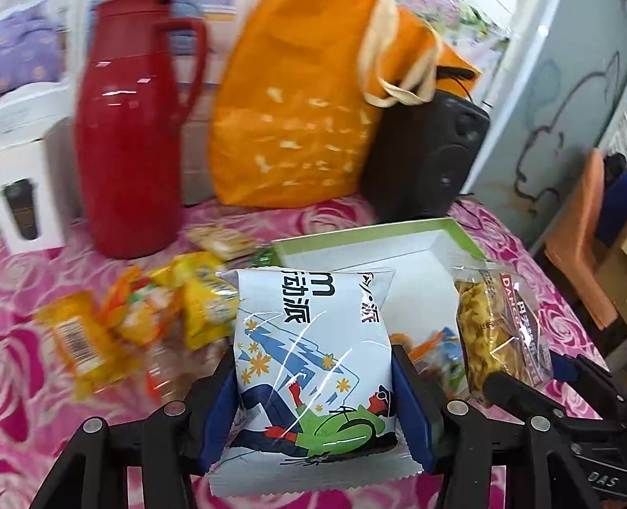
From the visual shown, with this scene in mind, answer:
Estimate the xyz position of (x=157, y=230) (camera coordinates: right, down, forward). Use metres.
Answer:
(-0.183, -0.030, 0.315)

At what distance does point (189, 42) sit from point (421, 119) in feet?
1.01

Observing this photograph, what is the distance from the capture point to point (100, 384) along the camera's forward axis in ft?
0.56

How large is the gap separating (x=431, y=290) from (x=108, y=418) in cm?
40.2

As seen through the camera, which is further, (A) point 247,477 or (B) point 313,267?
(B) point 313,267

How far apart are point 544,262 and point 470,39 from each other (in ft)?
3.67

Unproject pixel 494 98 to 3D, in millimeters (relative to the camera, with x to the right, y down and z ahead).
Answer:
(373, -332, 475)

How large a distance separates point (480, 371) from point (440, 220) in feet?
0.95

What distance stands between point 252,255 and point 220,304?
0.10 metres

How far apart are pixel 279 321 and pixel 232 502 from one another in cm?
17.9

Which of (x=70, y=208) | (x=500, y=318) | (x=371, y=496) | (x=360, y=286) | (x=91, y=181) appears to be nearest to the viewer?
(x=360, y=286)

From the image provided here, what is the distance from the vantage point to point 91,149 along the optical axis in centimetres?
22.2

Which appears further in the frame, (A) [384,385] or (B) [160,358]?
(B) [160,358]

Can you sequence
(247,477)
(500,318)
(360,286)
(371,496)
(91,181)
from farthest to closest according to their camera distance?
(91,181), (371,496), (500,318), (360,286), (247,477)

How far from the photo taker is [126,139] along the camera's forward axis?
0.24 meters

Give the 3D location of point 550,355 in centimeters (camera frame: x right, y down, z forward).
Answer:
(17.8, 7.2, 16.1)

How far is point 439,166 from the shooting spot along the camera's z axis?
0.37 metres

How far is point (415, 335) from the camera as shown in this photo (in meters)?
0.32

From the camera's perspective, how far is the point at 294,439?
0.266ft

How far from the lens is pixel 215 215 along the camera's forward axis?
1.264ft

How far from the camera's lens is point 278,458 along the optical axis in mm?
79

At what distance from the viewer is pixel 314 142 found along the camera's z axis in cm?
36.6
